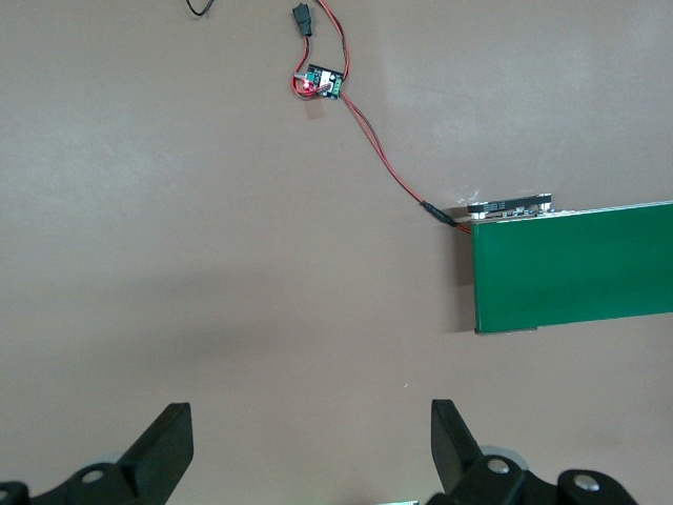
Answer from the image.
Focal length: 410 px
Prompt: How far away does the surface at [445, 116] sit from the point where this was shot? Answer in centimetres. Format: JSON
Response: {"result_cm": 56.7}

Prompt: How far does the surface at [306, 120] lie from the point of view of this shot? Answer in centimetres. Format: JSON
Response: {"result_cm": 56.7}

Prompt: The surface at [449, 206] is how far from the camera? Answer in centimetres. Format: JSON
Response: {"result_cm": 58.9}

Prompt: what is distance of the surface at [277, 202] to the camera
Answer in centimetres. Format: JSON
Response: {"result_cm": 58.7}

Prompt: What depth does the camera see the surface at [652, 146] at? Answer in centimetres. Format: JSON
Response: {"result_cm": 57.5}

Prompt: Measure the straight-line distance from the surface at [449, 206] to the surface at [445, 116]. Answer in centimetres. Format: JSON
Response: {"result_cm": 12.6}

